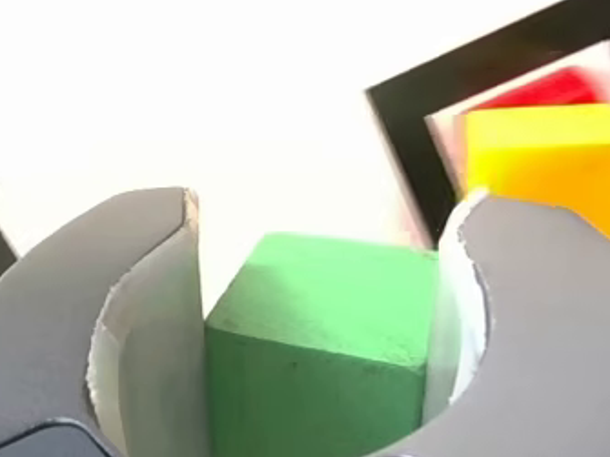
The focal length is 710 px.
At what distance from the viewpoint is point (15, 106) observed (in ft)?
0.94

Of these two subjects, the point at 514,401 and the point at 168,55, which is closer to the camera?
the point at 514,401

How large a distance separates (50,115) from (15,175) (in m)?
0.03

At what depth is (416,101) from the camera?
26.6cm

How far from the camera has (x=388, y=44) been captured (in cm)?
26.0

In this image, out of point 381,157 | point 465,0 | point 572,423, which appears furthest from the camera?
point 381,157

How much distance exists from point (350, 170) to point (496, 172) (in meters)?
0.09

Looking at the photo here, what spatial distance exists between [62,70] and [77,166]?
1.59 inches

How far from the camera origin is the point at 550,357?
74mm

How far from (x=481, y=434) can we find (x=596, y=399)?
1.2 cm

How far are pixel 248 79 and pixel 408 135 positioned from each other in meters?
0.06

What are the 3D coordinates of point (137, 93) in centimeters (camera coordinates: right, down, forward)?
(-6.7, -5.3, 27.8)

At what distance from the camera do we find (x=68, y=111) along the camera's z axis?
285mm

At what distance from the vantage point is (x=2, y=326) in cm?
8.2

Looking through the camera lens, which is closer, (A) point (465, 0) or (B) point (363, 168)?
(A) point (465, 0)

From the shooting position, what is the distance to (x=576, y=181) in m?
0.19

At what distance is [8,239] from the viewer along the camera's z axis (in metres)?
0.31

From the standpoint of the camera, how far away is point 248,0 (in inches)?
10.26

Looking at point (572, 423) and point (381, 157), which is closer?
point (572, 423)

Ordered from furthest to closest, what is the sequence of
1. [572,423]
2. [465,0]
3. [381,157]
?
1. [381,157]
2. [465,0]
3. [572,423]

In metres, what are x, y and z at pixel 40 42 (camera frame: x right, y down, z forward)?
(-0.106, -0.075, 0.276)

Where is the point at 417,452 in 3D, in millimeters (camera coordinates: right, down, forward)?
(10, 20, 64)

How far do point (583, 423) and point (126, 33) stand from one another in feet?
0.79
